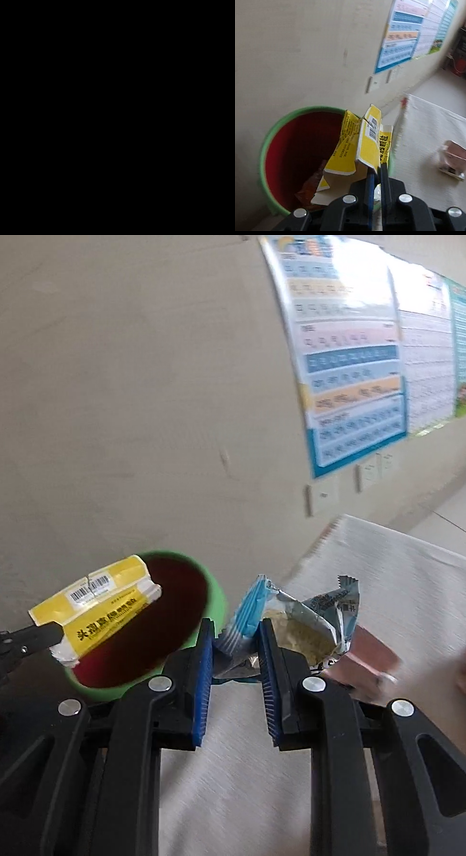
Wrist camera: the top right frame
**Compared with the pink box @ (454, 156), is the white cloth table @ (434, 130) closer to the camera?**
no

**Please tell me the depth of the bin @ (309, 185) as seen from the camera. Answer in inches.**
About 15.6 in from the camera.

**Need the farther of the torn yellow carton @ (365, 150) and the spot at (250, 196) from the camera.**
The spot at (250, 196) sits farther back.

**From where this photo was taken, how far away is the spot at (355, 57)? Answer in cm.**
Looks like 51.1 cm.

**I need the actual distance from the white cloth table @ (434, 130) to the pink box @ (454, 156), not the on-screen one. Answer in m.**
approx 0.111 m

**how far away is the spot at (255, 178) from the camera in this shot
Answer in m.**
Maybe 0.417 m.

